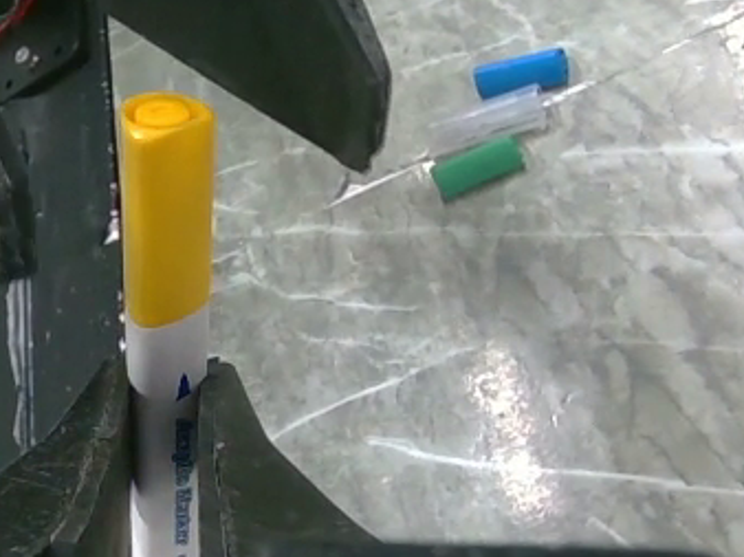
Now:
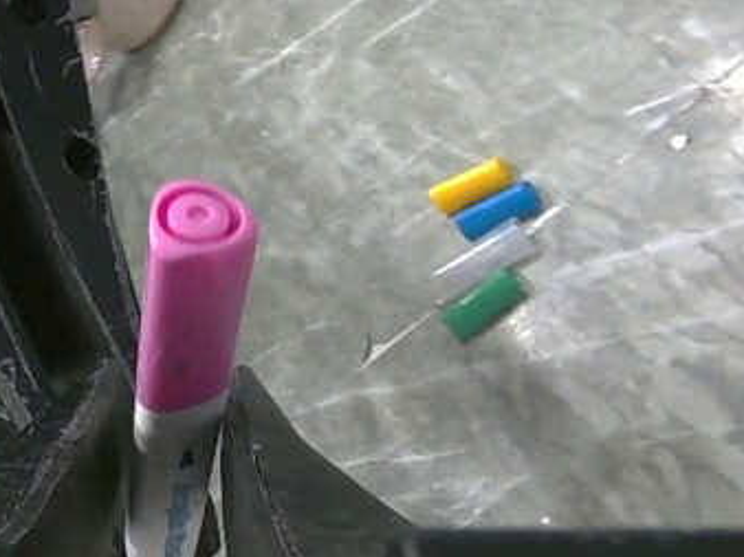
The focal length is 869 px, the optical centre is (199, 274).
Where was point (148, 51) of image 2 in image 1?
out of view
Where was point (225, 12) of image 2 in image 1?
out of view
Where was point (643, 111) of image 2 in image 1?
[708, 2]
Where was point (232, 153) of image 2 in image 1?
out of view
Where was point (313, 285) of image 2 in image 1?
hidden
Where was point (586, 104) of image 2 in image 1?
out of view
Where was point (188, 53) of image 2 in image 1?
out of view
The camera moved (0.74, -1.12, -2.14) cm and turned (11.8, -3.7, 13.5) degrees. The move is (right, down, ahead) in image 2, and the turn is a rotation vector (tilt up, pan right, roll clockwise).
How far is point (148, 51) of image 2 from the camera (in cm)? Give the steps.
Match in image 1: out of view, so can't triangulate
Depth ≈ 57.0 cm
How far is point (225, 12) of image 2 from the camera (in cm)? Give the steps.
Match in image 1: out of view, so can't triangulate
Depth ≈ 51.7 cm
